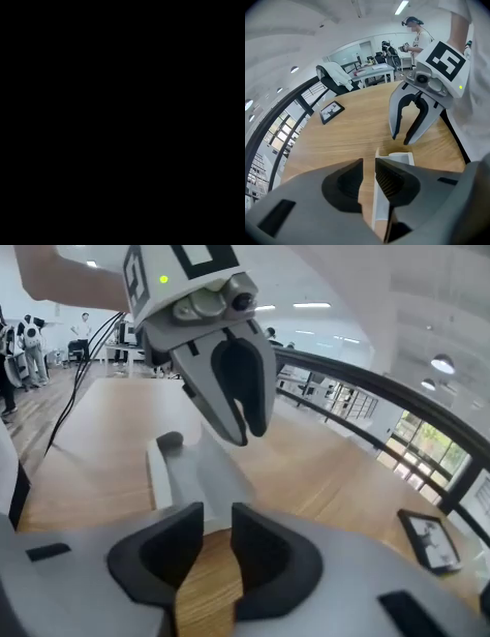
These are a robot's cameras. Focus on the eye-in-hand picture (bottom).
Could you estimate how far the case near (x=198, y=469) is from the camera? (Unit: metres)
The case near (x=198, y=469) sits about 0.228 metres away.
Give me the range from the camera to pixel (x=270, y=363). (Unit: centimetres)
14.3 centimetres, roughly.
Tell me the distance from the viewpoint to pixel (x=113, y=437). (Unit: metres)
0.214 metres, roughly.
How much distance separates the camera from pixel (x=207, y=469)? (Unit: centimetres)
Approximately 23.1 centimetres.
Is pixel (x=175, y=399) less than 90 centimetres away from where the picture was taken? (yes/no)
Yes.
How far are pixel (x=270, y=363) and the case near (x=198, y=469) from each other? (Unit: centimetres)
It's about 17.5 centimetres.
